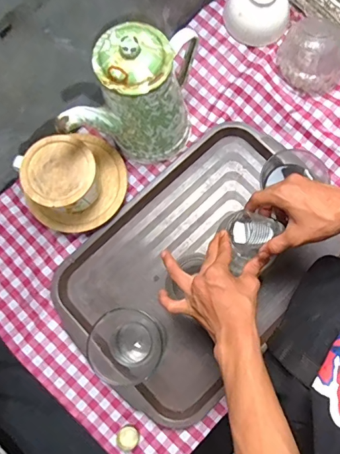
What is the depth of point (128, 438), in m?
0.56
